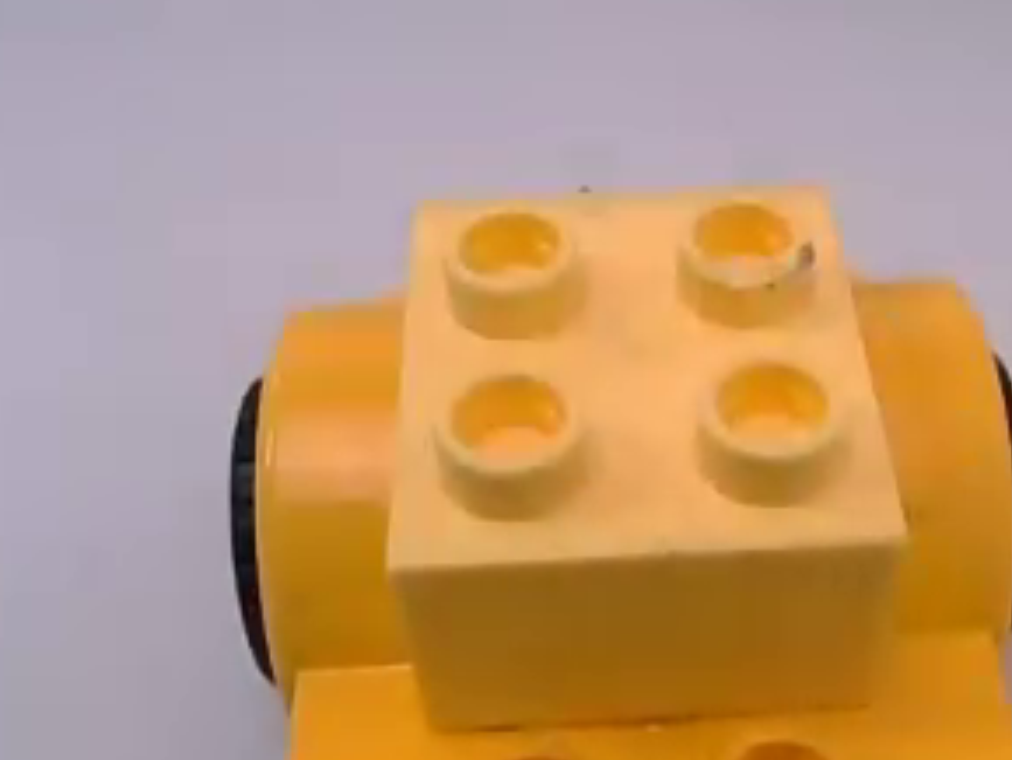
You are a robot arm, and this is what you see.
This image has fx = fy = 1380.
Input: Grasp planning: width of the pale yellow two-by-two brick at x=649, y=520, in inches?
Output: 1.2 in
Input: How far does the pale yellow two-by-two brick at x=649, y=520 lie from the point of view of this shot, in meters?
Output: 0.082 m
